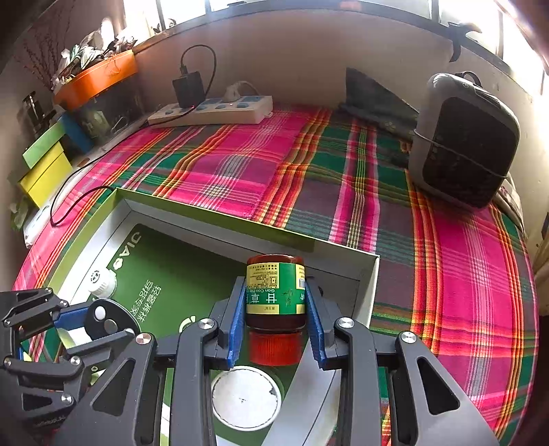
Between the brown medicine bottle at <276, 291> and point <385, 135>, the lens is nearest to the brown medicine bottle at <276, 291>.
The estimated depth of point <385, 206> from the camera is 176 millimeters.
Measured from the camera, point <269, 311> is 94 millimeters away.
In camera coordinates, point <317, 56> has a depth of 256 millimeters.
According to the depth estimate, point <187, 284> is 141 millimeters from the camera.
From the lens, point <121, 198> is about 181 millimeters away.
